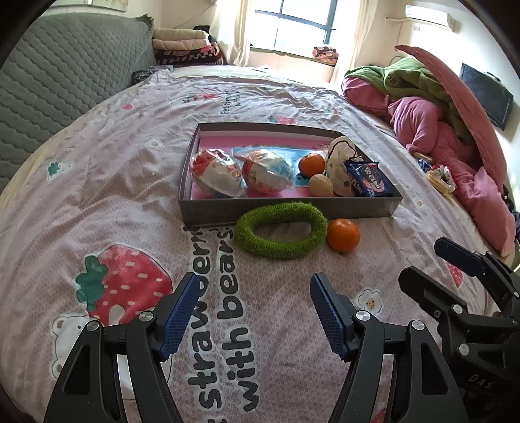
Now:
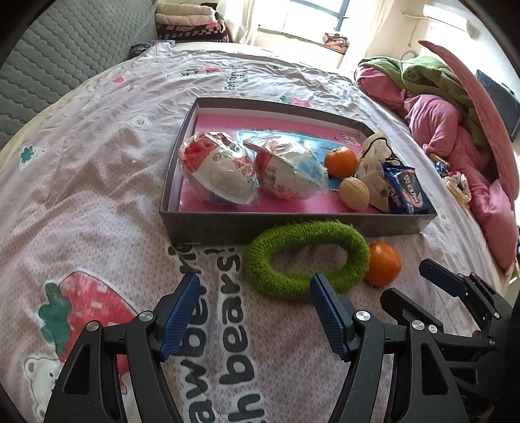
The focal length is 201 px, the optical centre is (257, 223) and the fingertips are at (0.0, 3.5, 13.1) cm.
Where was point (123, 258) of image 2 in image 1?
[150, 234]
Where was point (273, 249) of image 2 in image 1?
[254, 221]
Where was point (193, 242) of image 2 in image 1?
[200, 225]
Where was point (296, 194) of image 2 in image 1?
[271, 188]
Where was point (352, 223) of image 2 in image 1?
[312, 203]
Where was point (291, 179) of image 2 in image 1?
[267, 177]
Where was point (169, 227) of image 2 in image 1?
[184, 214]
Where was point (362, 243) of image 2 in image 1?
[319, 215]
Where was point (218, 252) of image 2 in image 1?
[218, 229]
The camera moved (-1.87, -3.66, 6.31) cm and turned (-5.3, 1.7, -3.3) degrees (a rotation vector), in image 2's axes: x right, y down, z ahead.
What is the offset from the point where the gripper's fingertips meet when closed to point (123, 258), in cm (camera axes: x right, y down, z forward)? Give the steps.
Same point in image 1: (150, 234)
Lens distortion: too large to triangulate
Depth by eye ~ 12.0 cm
Right of the camera ~ -9.7 cm
Down from the camera ~ 2.5 cm
Offset = (right, down, depth) - fingertips = (-9.7, 2.5, 12.0) - (0.0, 3.5, 13.1) = (-9.7, -1.0, -1.1) cm
If I closed now, would that point be between the fingertips? no
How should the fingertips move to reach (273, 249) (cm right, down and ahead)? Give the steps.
Same point in image 1: (254, 221)
Lens distortion: small
Corrected for the turn = (254, 221) rotated by (5.3, -1.7, 3.3) degrees = (249, 202)
Parallax in y = 202 - 249 = -47 px
Pixels from centre = 202 - 223 = -21 px
Depth = (focal length * move down - pixels from centre * move ahead) / parallax = (201 * (-3.66) - (-21) * 6.31) / (-47) = (-735.66 - (-132.51)) / (-47) = -603.15 / (-47) = 12.8 cm
Right of the camera = (x - centre x) * depth / focal length = (273 - 257) * 12.8 / 201 = 1.0 cm
Down from the camera = (y - centre y) * depth / focal length = (249 - 223) * 12.8 / 201 = 1.7 cm
Offset = (right, down, depth) - fingertips = (1.0, 1.7, 12.8) - (0.0, 3.5, 13.1) = (1.0, -1.8, -0.3) cm
If I closed now, would that point be between the fingertips? maybe
